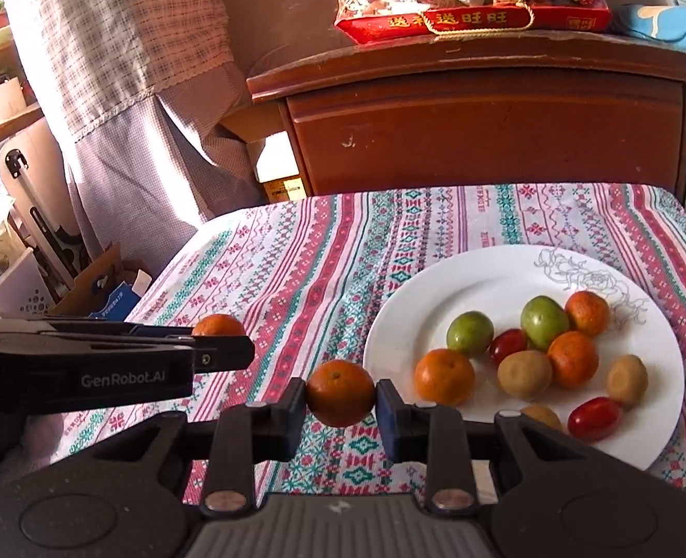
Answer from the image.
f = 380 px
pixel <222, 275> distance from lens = 386 mm
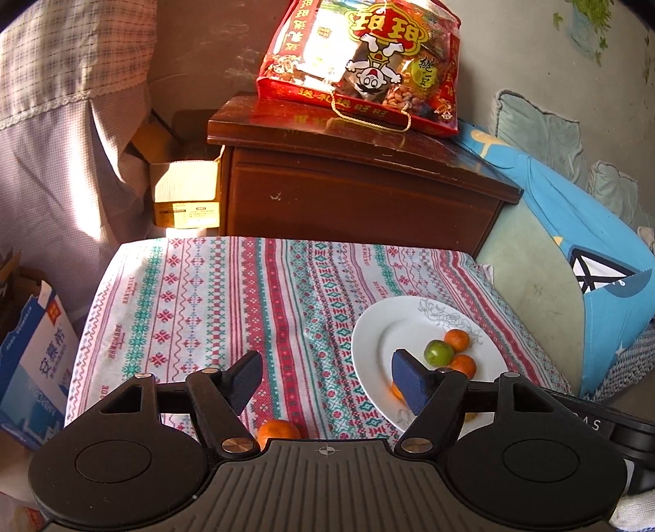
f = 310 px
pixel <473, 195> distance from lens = 443 mm
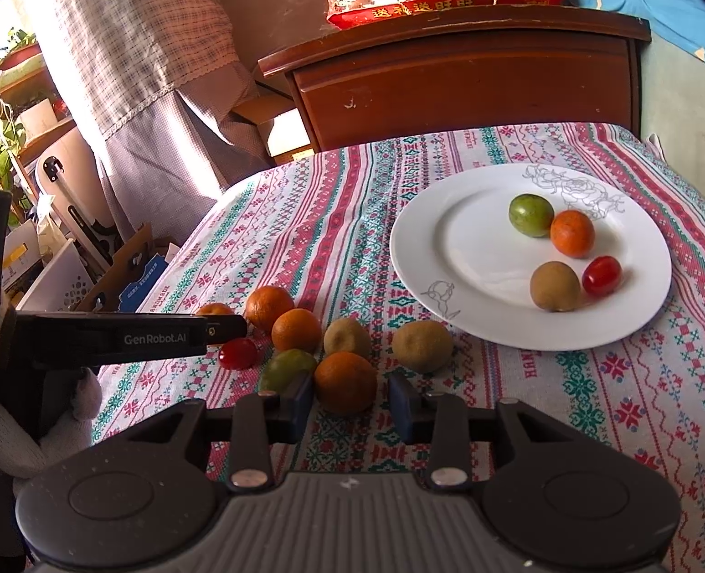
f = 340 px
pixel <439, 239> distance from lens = 239 mm
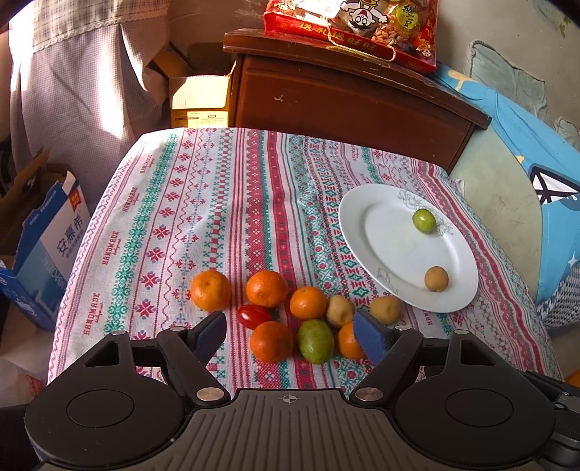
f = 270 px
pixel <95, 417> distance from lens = 42 mm
